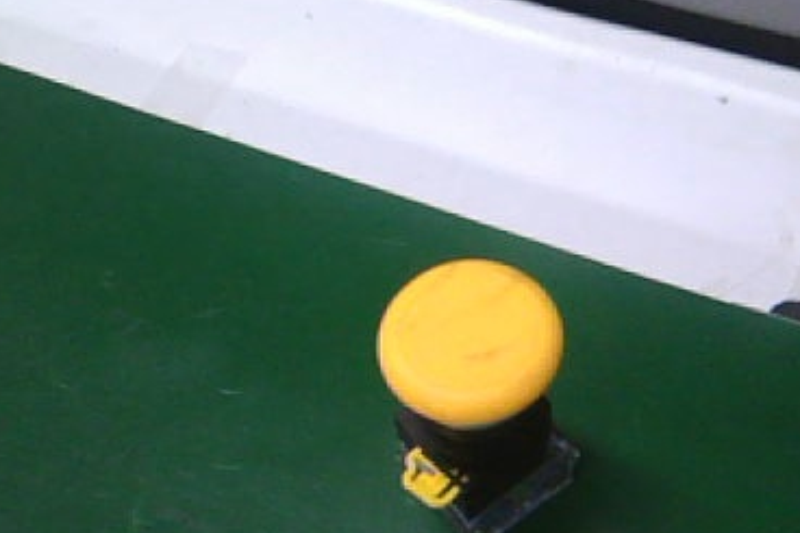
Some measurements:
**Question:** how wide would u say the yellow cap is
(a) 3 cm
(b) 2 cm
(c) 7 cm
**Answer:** (a) 3 cm

